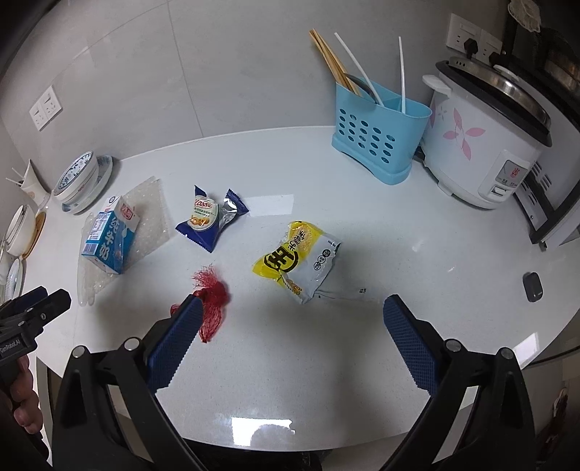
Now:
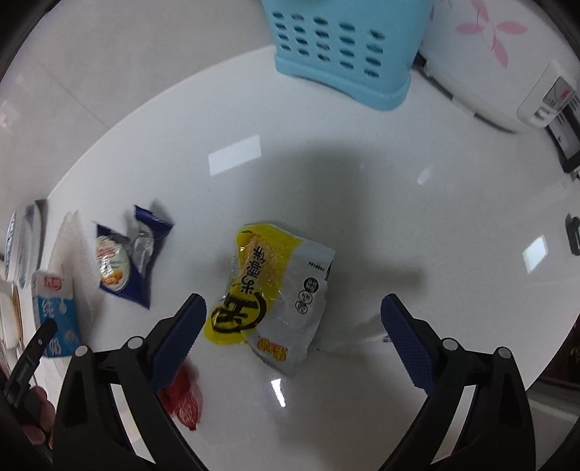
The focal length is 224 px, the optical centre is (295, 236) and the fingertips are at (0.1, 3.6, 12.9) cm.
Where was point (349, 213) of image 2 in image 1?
[354, 230]
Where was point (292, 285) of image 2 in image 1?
[315, 253]
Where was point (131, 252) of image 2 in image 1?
[219, 212]
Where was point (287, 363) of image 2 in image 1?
[299, 298]
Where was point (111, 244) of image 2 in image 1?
[210, 201]
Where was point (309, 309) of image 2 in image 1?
[322, 267]
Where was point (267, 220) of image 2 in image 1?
[308, 223]
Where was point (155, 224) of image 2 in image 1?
[239, 205]
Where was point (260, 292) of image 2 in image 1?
[297, 252]
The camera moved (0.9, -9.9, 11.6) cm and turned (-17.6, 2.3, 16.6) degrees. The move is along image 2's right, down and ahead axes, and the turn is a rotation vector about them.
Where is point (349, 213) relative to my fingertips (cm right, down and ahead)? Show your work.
Same point in image 1: (354, 230)
Lens distortion: small
Without the rotation = (354, 230) rotated by (17.6, -2.3, -16.6) degrees = (334, 143)
Disparity in y = 143 - 213 = -70 px
Pixels from centre = 143 - 236 = -93 px
Depth = (focal length * move down - pixels from centre * move ahead) / disparity = (224 * (-9.9) - (-93) * 11.6) / (-70) = (-2217.6 - (-1078.8)) / (-70) = -1138.8 / (-70) = 16.3 cm
Right of the camera = (x - centre x) * depth / focal length = (349 - 295) * 16.3 / 224 = 3.9 cm
Down from the camera = (y - centre y) * depth / focal length = (213 - 236) * 16.3 / 224 = -1.7 cm
Offset = (right, down, depth) - fingertips = (3.9, -1.7, 16.3) - (0.1, 3.6, 12.9) = (3.8, -5.3, 3.4) cm
Between the fingers? no
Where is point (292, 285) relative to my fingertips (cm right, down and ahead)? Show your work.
Same point in image 1: (315, 253)
Lens distortion: small
Without the rotation = (315, 253) rotated by (17.6, -2.3, -16.6) degrees = (300, 179)
Disparity in y = 179 - 285 = -106 px
Pixels from centre = 179 - 236 = -57 px
Depth = (focal length * move down - pixels from centre * move ahead) / disparity = (224 * (-9.9) - (-57) * 11.6) / (-106) = (-2217.6 - (-661.2)) / (-106) = -1556.4 / (-106) = 14.7 cm
Right of the camera = (x - centre x) * depth / focal length = (292 - 295) * 14.7 / 224 = -0.2 cm
Down from the camera = (y - centre y) * depth / focal length = (285 - 236) * 14.7 / 224 = 3.2 cm
Offset = (right, down, depth) - fingertips = (-0.2, 3.2, 14.7) - (0.1, 3.6, 12.9) = (-0.3, -0.4, 1.8) cm
Between the fingers? no
